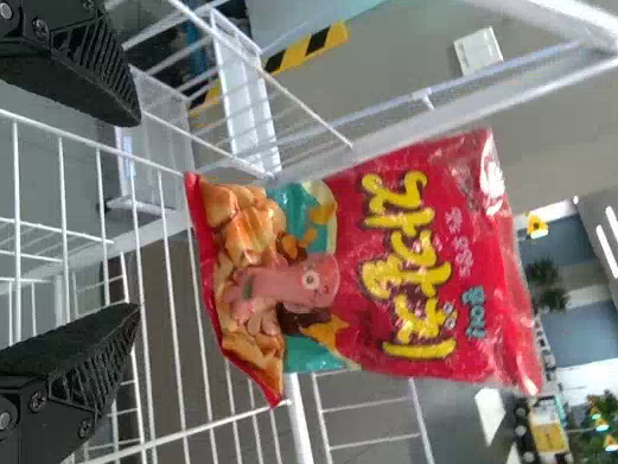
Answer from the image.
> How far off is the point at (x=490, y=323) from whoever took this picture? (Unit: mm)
Its depth is about 281 mm.
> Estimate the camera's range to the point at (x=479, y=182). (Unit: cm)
Depth: 30.9 cm.
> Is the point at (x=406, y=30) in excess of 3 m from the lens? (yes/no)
No
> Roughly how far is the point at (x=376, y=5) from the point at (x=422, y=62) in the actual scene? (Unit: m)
I'd say 0.294 m.
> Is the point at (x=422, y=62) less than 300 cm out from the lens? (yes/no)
Yes
